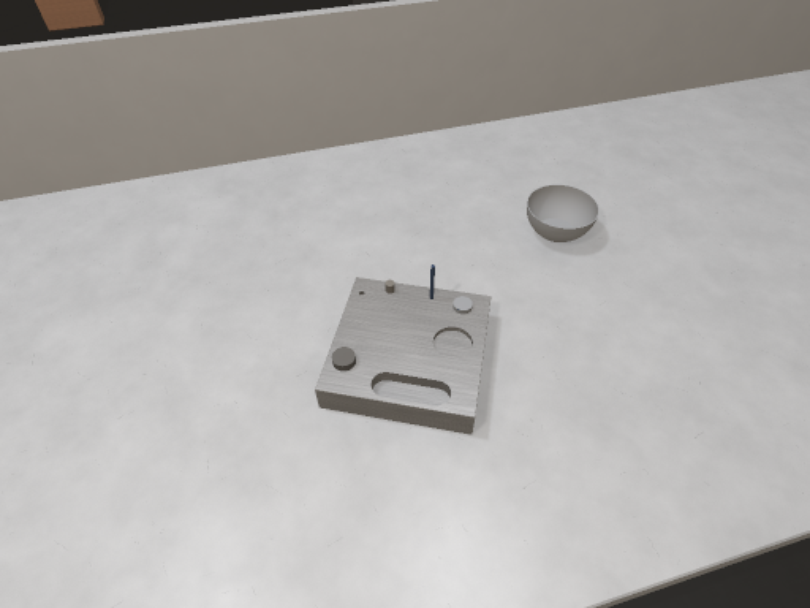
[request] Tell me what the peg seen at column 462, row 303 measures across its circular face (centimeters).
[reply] 2.3 cm
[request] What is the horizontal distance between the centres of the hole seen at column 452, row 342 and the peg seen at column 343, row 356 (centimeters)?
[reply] 12.2 cm
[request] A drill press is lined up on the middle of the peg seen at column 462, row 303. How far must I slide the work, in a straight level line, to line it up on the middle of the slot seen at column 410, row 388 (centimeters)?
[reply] 12.9 cm
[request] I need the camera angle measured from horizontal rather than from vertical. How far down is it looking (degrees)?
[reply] 48 deg
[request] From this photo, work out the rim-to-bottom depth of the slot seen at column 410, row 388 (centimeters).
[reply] 1.6 cm
